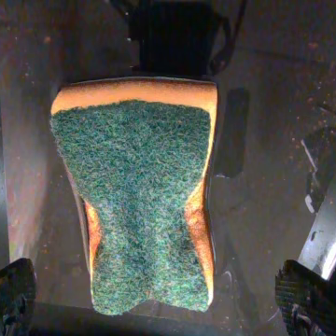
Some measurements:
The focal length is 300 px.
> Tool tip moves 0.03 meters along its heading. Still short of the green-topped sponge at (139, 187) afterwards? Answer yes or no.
No
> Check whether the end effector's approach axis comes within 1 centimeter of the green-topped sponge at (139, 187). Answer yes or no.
No
